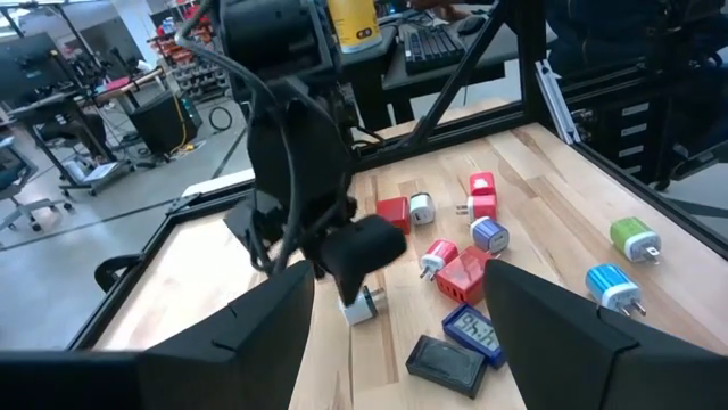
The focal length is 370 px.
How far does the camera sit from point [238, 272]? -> Point [238, 272] sits about 54.1 centimeters away.
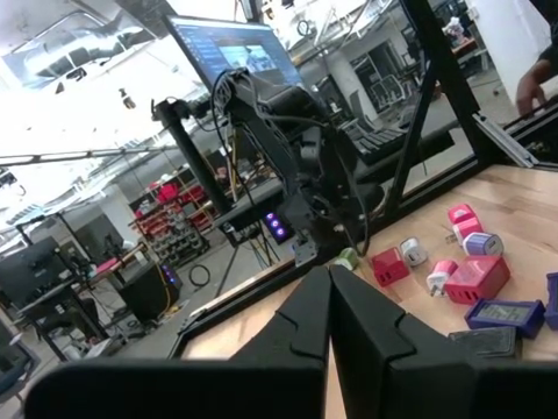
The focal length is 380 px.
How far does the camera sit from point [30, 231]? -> Point [30, 231] sits about 501.8 centimeters away.
